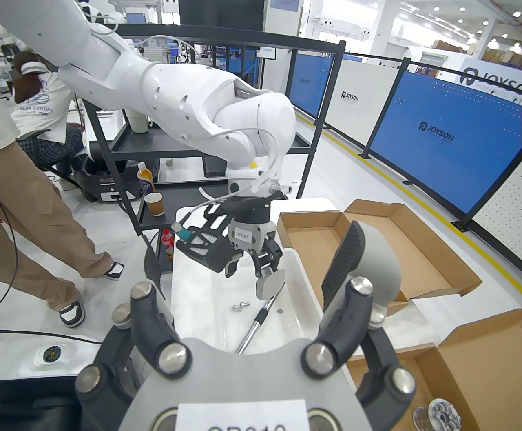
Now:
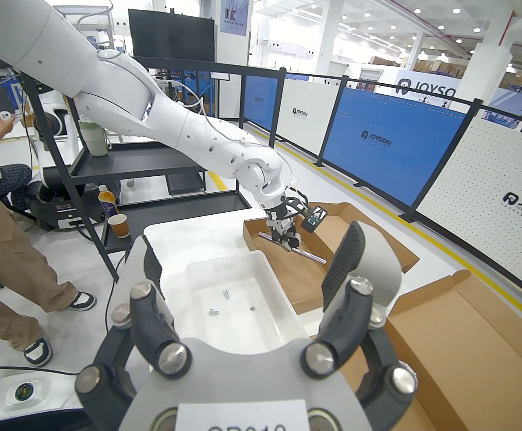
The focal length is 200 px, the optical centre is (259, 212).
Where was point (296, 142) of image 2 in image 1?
[342, 129]
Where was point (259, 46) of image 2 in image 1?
[309, 24]
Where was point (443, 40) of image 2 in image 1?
[518, 29]
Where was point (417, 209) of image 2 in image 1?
[474, 218]
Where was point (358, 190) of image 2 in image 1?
[407, 189]
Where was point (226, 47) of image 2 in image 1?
[276, 24]
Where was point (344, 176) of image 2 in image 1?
[392, 171]
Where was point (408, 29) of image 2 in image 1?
[479, 14]
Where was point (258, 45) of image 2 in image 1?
[309, 22]
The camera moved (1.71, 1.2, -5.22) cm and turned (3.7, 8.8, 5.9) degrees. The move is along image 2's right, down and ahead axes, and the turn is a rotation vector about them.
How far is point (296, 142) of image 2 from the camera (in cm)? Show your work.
Same point in image 1: (342, 129)
Lens distortion: small
With the camera's turn undone = (342, 129) rotated by (-3.7, -8.8, -5.9) degrees = (299, 141)
Disparity in x = 299 − 296 = 3 px, too small to triangulate
Depth ≈ 285.0 cm
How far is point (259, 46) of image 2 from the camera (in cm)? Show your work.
Same point in image 1: (309, 24)
Lens distortion: too large to triangulate
Depth ≈ 366.2 cm
